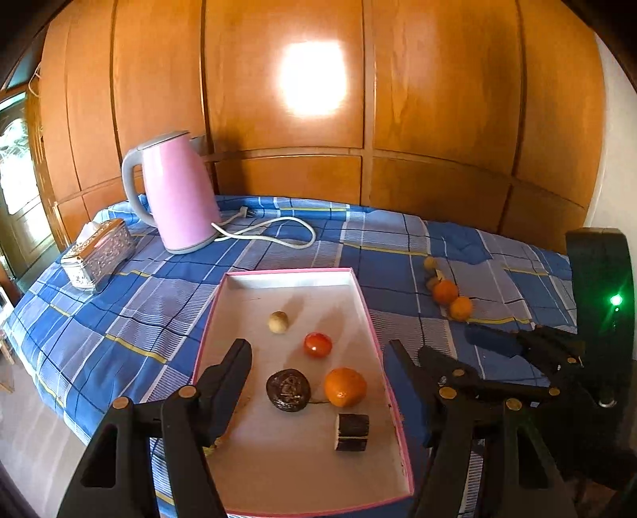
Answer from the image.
1. Say how far the pink kettle located at (176, 191) is from the pink-rimmed white box located at (294, 281).
a: 2.911m
b: 1.344m
c: 0.287m
d: 0.621m
c
2. Depth of the tomato located at (318, 344) from the viewer?
a: 0.033m
b: 0.255m
c: 0.066m
d: 0.130m
b
3. Compared with the pink-rimmed white box located at (294, 281), is the surface at (244, 332) farther from the camera?
a: No
b: Yes
a
4. What's the camera depth reading for the beige ball fruit located at (278, 321)?
a: 0.151m
b: 0.280m
b
5. How far off is the surface at (247, 433) from whoever took this picture?
a: 0.190m
b: 0.106m
a
6. Which object, the dark wrinkled fruit located at (288, 388) or the surface at (376, 157), has more distance to the camera?
a: the dark wrinkled fruit located at (288, 388)
b: the surface at (376, 157)
b
